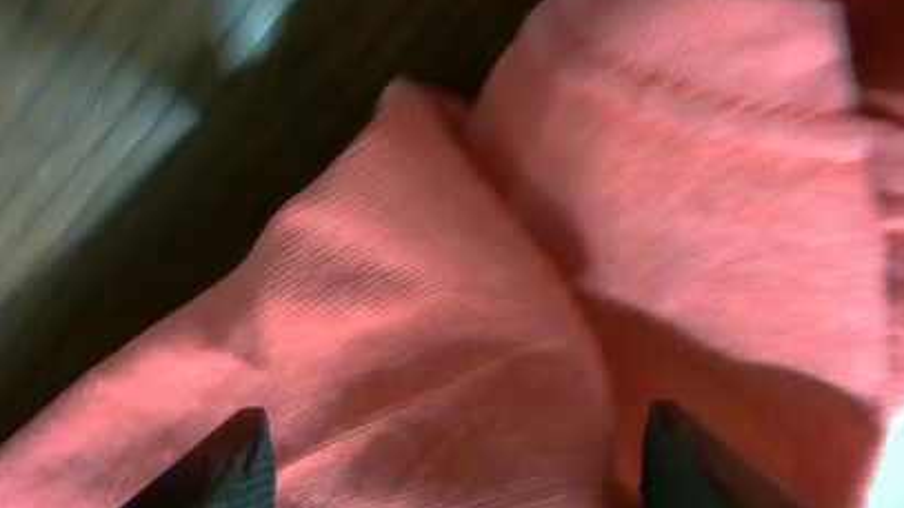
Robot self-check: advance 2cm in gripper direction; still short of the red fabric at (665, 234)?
no
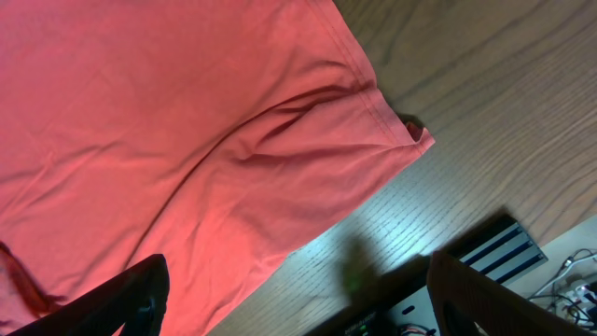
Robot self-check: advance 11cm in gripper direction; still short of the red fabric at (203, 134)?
yes
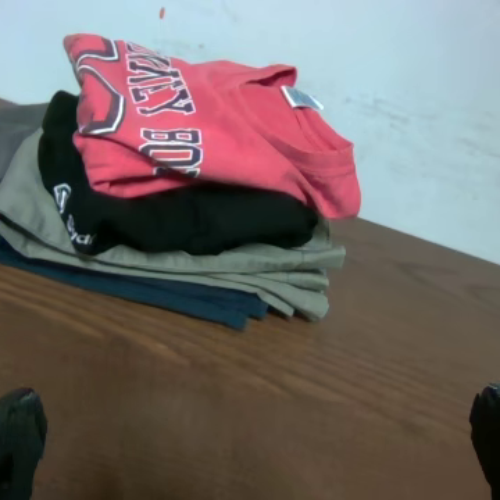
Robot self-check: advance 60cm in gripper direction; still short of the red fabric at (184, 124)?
no
